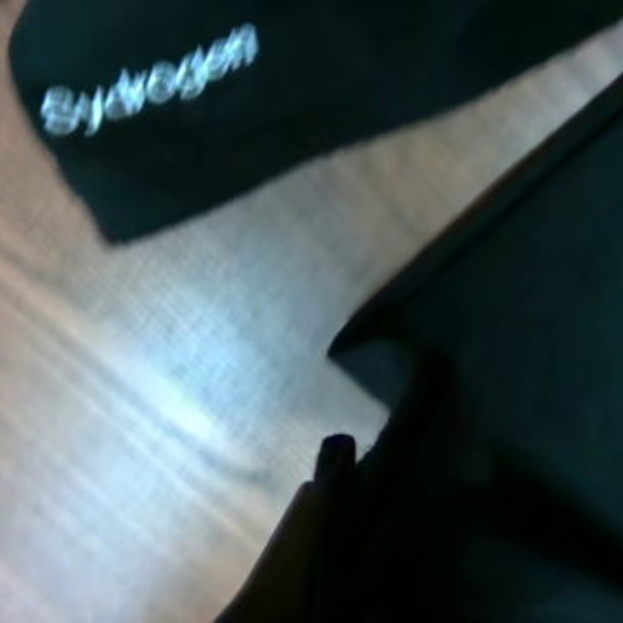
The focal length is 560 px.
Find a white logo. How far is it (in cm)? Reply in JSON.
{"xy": [115, 102], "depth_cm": 13.3}
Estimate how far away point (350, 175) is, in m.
0.146
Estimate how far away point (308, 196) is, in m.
0.150
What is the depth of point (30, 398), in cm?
18.7
